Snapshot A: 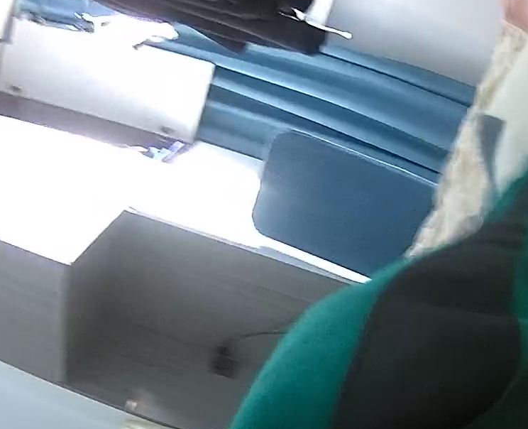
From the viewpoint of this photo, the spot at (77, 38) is 2.32 m away.
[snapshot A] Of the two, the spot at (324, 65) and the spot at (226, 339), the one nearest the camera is the spot at (226, 339).
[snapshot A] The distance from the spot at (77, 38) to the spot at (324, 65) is 1.16 m.
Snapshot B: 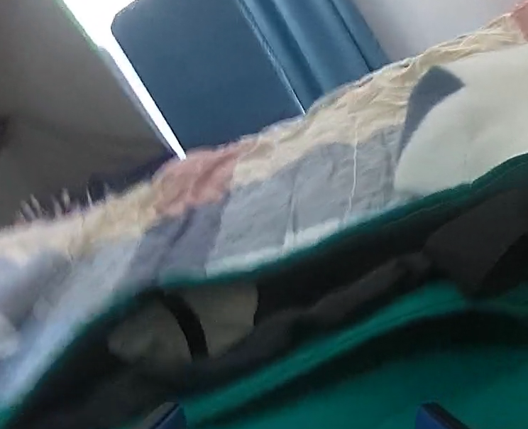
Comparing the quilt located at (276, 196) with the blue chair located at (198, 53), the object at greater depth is the blue chair.
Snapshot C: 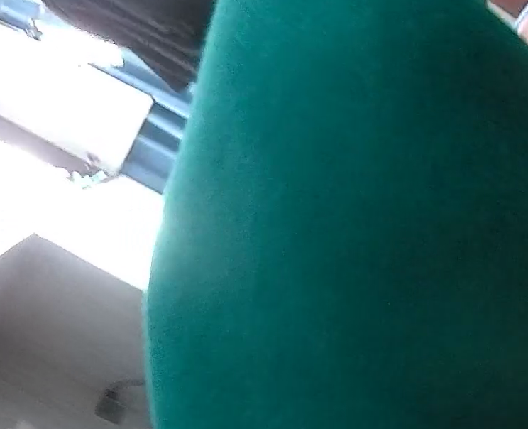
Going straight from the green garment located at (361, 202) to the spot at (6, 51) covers 2.62 m.
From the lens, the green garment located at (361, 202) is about 0.05 m away.
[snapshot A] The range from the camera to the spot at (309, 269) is 1.69 m.
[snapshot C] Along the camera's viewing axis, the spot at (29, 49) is 2.21 m out.
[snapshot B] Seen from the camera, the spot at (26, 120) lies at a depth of 1.56 m.
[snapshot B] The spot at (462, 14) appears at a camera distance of 2.08 m.
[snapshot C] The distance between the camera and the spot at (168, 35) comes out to 1.35 m.
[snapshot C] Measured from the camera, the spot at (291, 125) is 0.05 m away.
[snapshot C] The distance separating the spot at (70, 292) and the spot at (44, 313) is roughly 0.13 m.
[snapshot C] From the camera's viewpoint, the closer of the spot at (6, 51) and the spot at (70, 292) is the spot at (70, 292).
